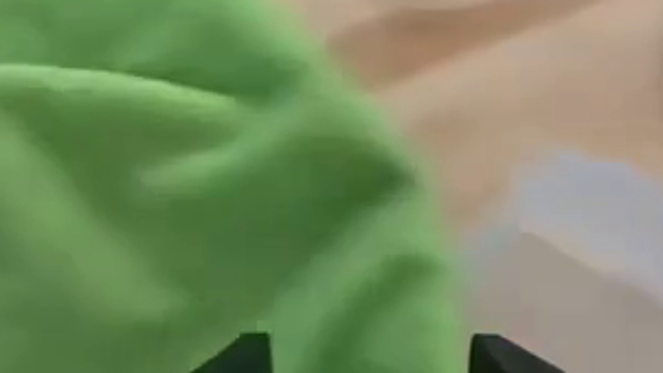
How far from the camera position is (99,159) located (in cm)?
17.3

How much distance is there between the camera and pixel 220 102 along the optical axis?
0.600 feet

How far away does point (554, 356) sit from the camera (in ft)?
0.782

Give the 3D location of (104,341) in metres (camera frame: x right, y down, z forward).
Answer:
(-0.058, 0.039, 0.176)

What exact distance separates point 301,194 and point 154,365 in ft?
0.195

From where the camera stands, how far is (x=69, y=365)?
174mm

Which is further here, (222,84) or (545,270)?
(545,270)

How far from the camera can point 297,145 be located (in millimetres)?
182

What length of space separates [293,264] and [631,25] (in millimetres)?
151

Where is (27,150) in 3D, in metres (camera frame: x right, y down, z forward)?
(-0.071, -0.008, 0.165)

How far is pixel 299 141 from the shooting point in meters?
0.181

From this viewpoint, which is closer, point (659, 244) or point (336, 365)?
point (336, 365)

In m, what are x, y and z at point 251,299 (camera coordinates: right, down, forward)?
(-0.022, 0.031, 0.189)

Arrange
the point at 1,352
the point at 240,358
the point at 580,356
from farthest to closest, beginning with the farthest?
the point at 580,356 → the point at 1,352 → the point at 240,358

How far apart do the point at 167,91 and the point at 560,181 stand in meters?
0.139

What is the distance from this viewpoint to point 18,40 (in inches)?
7.13

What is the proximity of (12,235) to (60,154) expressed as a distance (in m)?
0.022

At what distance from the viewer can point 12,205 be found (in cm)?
16.3

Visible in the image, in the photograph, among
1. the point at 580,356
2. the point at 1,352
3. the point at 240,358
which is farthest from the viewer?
the point at 580,356

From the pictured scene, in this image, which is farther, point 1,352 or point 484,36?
point 484,36

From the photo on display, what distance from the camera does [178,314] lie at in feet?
0.606

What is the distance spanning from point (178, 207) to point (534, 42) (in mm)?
141

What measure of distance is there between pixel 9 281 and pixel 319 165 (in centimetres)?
8.1
